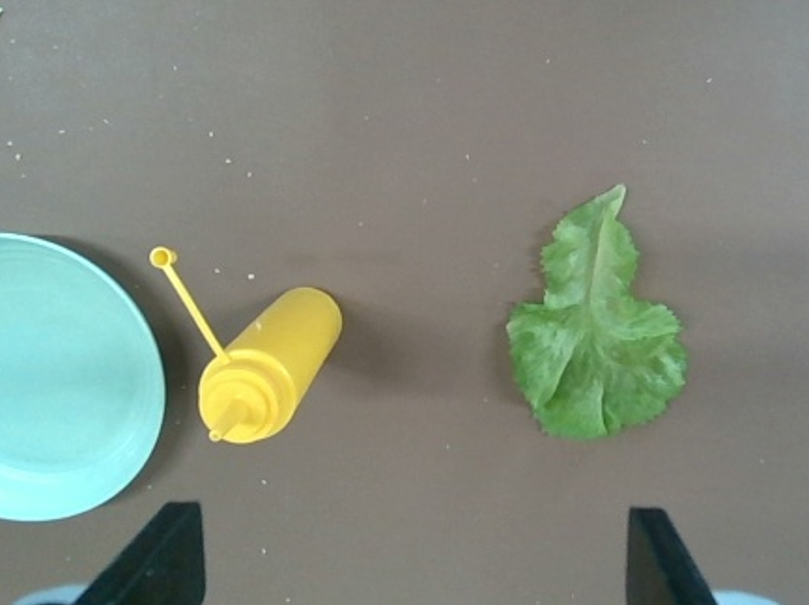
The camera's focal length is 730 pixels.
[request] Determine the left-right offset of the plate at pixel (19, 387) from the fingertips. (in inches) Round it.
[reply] 12 in left
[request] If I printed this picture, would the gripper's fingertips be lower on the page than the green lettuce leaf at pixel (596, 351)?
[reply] yes
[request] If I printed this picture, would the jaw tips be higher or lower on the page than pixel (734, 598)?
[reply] higher
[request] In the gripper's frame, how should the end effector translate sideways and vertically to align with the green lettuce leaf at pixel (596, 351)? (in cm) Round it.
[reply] 10 cm right, 4 cm down
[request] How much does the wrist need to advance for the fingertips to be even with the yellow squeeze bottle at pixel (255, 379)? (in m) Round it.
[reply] 0.18 m
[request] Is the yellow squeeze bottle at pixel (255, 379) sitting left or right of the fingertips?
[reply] left
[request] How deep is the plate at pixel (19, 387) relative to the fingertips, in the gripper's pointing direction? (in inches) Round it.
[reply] 13 in
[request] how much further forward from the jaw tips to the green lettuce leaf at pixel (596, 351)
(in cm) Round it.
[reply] 31 cm
